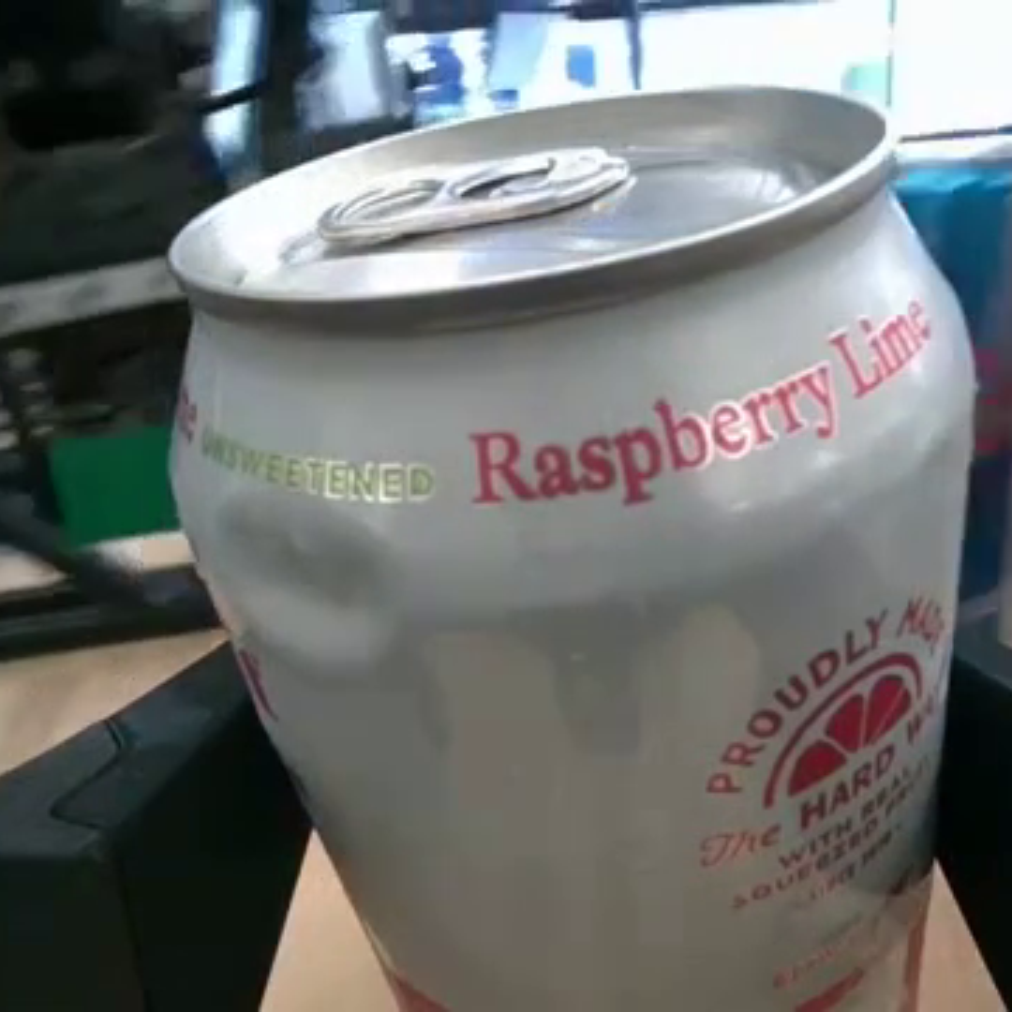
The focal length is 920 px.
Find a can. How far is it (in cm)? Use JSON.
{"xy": [577, 425], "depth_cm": 5.3}
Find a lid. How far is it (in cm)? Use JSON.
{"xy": [532, 212], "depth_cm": 7.3}
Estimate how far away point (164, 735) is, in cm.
7.3
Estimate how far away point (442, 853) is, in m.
0.068
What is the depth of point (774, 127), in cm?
7.9
